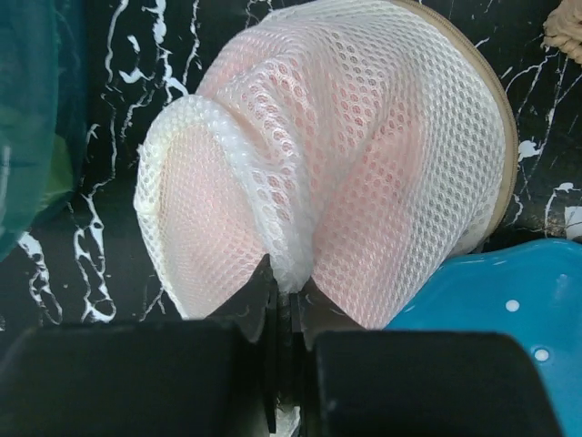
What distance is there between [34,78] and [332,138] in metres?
0.15

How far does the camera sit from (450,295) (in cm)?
20.3

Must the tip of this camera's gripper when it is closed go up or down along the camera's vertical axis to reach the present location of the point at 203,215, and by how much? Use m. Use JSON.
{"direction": "up", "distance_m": 0.022}

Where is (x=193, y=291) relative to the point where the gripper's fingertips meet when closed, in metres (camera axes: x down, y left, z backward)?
(0.015, 0.046, -0.024)

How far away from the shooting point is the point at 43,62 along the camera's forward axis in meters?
0.17

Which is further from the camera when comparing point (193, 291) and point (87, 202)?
point (87, 202)

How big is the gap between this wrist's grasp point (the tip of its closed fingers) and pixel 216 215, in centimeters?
3.8

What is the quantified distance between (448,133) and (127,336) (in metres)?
0.16

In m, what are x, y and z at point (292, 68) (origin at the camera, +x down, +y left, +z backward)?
(-0.052, 0.000, -0.120)

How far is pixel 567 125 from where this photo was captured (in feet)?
0.62

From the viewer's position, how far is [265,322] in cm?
8.0

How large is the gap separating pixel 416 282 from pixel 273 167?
96 millimetres

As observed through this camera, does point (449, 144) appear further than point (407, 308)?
No

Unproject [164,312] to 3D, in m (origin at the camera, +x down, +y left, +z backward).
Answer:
(0.065, 0.092, -0.254)

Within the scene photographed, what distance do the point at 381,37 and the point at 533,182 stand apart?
12.1 centimetres

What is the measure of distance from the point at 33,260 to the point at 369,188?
0.27m

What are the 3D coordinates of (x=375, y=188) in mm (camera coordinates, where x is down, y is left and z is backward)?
(-14, -35, -149)

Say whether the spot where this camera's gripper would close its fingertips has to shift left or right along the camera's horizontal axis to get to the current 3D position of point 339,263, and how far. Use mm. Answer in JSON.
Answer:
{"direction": "right", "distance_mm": 22}

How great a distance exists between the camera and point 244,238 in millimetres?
147

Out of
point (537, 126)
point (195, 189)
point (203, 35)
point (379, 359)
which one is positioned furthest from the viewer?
point (203, 35)

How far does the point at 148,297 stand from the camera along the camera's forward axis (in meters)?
0.25

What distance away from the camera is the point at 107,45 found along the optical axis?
234mm

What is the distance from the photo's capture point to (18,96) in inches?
6.46

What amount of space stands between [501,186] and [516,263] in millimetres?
43

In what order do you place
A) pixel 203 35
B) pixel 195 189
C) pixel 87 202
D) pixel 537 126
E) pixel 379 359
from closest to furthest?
1. pixel 379 359
2. pixel 195 189
3. pixel 537 126
4. pixel 203 35
5. pixel 87 202

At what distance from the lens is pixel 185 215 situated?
0.17 m

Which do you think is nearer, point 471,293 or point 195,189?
point 195,189
